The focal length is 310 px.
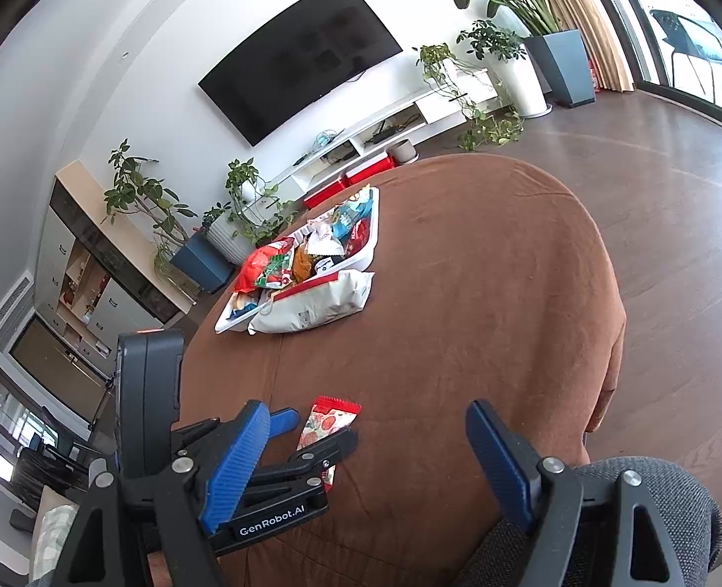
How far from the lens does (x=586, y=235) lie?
0.185 metres

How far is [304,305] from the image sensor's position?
302mm

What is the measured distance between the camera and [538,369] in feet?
0.479

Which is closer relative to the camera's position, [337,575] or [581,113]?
[337,575]

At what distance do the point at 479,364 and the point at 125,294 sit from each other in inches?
149.92

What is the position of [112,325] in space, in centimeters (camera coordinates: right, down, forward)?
(-333.6, 32.3, 306.0)

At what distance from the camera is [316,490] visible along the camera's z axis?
0.354 feet

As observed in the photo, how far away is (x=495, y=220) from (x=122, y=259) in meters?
3.478

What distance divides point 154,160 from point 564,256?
9.952ft

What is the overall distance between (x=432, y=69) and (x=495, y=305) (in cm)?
196.9

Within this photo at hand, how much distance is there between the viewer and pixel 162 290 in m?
2.714

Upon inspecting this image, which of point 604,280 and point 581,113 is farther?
point 581,113

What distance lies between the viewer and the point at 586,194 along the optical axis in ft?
2.874

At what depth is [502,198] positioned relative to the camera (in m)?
0.281

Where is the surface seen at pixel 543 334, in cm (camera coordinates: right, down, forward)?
(11.0, 2.3, 15.9)

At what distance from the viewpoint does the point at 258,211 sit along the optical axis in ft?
7.209

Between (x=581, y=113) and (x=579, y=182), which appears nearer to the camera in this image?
(x=579, y=182)
